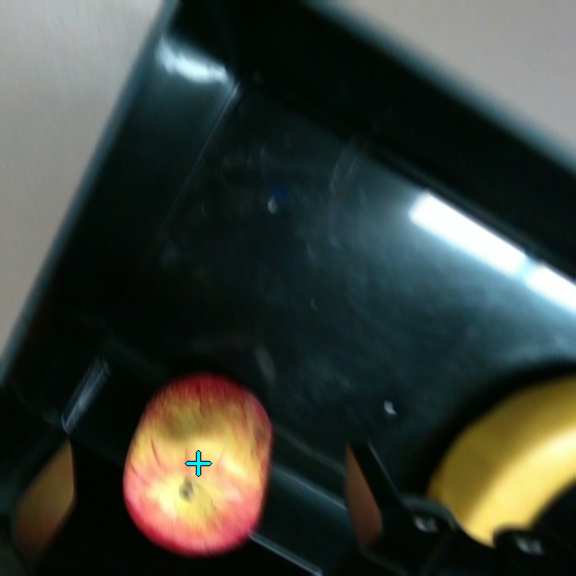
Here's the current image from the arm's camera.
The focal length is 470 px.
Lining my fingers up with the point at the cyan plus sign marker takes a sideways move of 0.6 centimetres left.
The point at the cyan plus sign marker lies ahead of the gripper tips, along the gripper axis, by 2.9 centimetres.
